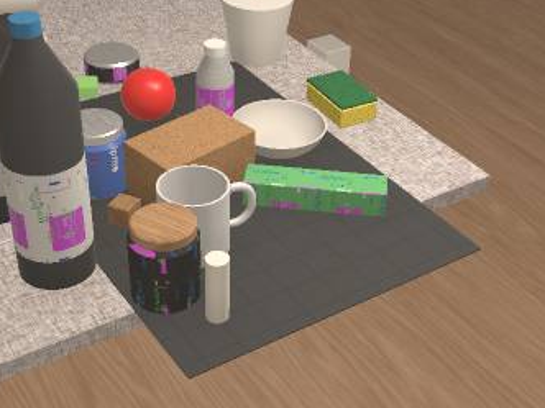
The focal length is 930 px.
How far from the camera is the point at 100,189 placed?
118.6 centimetres

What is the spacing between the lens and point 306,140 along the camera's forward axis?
1325 mm

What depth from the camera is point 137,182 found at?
46.79 inches

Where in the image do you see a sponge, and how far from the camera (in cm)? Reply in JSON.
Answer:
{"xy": [342, 99], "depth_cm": 136.7}

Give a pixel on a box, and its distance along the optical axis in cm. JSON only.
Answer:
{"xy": [317, 190], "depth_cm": 117.8}

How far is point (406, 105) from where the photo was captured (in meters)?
2.878

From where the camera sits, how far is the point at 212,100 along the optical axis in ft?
4.220

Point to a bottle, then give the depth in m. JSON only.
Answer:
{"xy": [215, 77], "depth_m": 1.268}

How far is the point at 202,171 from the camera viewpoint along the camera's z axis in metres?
1.114

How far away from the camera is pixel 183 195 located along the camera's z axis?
1.132 m

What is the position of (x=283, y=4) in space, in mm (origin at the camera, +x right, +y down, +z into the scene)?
(17, -313, 1462)

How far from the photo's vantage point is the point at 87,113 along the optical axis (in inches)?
46.73

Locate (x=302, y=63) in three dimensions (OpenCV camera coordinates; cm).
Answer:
(5.0, -23.3, 153.7)
